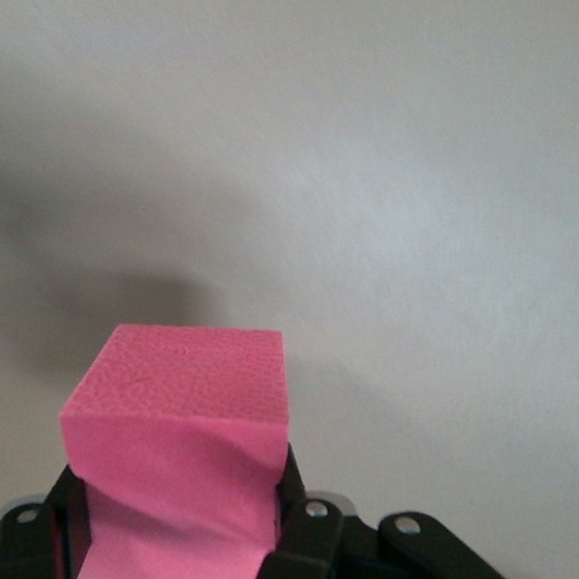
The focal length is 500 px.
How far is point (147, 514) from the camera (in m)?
0.13
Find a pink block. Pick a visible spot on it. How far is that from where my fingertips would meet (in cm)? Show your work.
Where the fingertips would meet: pixel (185, 462), depth ≈ 16.4 cm
Pink block: pixel (176, 417), depth ≈ 11.9 cm
Ahead = object depth - fingertip depth = 11.9 - 16.4 = -4.5 cm
Right of the fingertips ≈ 0.1 cm
Down from the fingertips ≈ -2.7 cm
Distance = √(ahead² + right² + down²) = √((-4.5)² + 0.1² + (-2.7)²) = 5.2 cm
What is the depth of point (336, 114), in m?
0.24
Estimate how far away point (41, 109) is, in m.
0.24
